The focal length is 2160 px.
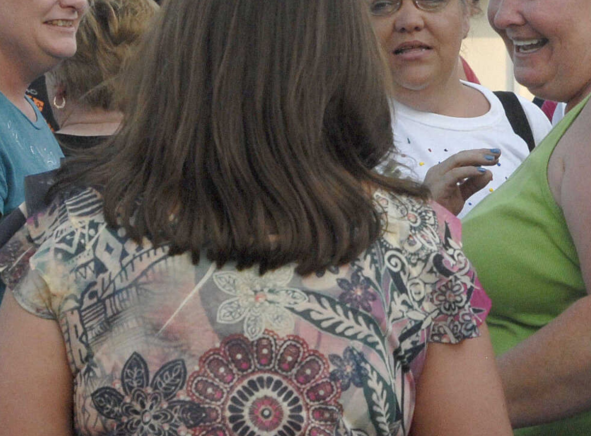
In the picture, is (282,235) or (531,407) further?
(531,407)

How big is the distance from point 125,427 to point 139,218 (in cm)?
30

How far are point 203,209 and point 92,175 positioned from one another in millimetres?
218

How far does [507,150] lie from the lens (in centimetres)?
678

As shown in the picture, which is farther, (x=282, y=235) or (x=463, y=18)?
(x=463, y=18)

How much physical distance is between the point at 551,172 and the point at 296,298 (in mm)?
1256

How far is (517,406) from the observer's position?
12.9 ft

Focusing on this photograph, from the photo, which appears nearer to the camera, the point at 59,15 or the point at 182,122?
the point at 182,122

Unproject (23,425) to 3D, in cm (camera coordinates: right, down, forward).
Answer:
(-39, 30, 312)

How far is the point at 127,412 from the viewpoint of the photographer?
3.06 m

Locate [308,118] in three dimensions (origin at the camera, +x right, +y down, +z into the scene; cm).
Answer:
(2, -15, 317)

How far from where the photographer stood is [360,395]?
10.1 ft

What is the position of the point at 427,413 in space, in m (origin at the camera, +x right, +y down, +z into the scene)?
(0.20, 0.29, 3.27)

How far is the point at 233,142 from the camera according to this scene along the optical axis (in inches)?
123

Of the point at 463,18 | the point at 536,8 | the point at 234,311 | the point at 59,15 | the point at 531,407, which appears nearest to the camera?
the point at 234,311

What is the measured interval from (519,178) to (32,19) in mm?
1699

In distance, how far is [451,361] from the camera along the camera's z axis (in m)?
3.27

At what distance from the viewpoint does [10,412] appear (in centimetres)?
311

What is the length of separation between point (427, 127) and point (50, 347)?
12.4ft

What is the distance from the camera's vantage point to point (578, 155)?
4.03m

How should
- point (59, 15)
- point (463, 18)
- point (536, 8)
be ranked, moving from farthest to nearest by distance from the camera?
point (463, 18)
point (59, 15)
point (536, 8)

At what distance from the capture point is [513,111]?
7.17m

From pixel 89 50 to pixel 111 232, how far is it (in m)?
4.50
